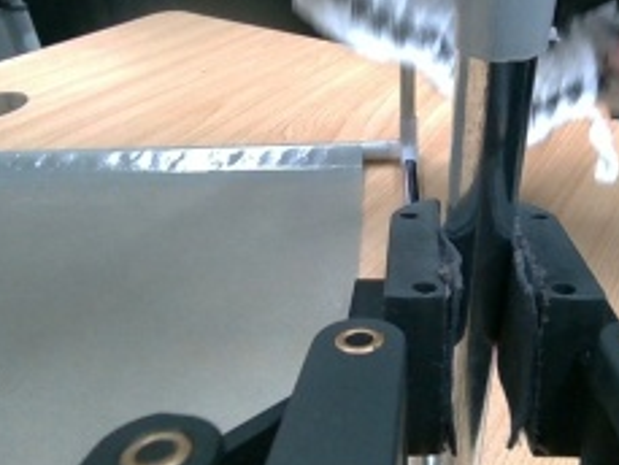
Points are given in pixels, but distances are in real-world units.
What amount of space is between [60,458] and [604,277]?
0.242 m

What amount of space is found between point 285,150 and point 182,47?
24.6 centimetres

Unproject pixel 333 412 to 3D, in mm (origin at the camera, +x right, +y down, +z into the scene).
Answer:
(3, 18, 61)

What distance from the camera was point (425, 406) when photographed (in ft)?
0.266

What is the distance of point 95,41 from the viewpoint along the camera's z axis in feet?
1.997

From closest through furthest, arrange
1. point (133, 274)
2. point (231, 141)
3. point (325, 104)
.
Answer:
1. point (133, 274)
2. point (231, 141)
3. point (325, 104)

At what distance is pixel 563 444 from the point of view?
7.8 centimetres

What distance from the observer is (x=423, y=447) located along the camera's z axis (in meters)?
0.082

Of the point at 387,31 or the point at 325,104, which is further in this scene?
the point at 325,104

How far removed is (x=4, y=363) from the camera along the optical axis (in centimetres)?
26.8

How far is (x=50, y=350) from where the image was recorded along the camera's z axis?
0.272 meters

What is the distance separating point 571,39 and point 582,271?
195 millimetres

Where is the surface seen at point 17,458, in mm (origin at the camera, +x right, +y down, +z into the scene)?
(-101, 80, 229)

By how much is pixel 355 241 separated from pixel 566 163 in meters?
0.157

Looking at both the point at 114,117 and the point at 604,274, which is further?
the point at 114,117

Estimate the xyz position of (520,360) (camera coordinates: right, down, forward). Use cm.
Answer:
(3.0, 1.9, 8.1)

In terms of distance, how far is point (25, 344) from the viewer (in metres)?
0.276

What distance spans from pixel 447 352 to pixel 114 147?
1.246ft

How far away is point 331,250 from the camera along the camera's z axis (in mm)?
308

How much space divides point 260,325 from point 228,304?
22 millimetres

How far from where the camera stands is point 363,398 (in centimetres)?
6.2

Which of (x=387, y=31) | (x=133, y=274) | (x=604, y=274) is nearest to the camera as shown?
(x=387, y=31)

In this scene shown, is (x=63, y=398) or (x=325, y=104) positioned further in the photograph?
(x=325, y=104)
